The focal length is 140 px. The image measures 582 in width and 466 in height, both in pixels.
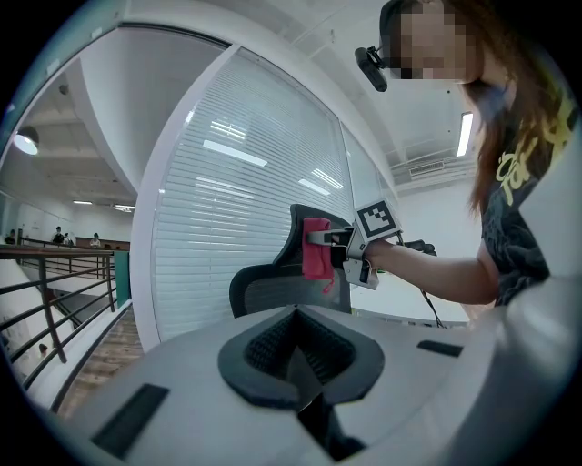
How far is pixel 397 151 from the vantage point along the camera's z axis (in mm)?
2415

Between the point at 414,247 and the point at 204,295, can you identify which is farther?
the point at 414,247

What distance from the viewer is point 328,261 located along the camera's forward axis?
296 millimetres

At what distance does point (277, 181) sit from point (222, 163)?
0.771 feet

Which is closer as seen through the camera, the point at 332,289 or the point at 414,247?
the point at 332,289

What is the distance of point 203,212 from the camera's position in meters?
0.35

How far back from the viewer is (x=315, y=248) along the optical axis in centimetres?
30.5

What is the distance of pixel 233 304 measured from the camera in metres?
0.27

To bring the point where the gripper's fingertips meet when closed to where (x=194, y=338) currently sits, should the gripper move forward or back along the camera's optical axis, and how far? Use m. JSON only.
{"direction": "back", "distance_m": 0.055}

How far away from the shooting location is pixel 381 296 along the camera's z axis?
2.134ft

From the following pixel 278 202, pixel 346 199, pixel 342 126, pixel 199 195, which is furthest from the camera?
pixel 342 126

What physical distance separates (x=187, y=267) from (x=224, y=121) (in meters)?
0.54

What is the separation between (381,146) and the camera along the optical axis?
2412 mm

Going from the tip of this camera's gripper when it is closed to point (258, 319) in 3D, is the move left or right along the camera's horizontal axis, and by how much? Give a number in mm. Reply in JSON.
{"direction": "left", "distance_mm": 31}

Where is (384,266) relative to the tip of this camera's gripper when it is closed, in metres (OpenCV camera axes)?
(0.165, 0.007, 0.115)

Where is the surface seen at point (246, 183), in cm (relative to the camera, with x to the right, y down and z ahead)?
(-16.1, -18.2, 46.4)

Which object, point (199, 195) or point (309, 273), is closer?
point (309, 273)

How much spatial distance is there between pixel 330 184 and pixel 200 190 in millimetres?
732

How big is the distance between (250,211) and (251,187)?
0.10 meters

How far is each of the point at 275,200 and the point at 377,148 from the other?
287.7cm

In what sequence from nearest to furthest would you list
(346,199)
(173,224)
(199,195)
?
(173,224)
(199,195)
(346,199)

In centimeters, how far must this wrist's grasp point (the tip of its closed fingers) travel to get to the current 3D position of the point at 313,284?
40.9

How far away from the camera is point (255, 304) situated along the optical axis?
32.5cm

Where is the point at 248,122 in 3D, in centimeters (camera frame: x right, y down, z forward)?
(-18.8, -49.0, 48.9)

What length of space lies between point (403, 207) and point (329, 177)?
11.868ft

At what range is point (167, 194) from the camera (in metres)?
0.28

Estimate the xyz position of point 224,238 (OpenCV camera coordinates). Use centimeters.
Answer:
(-20.3, 1.5, 38.7)
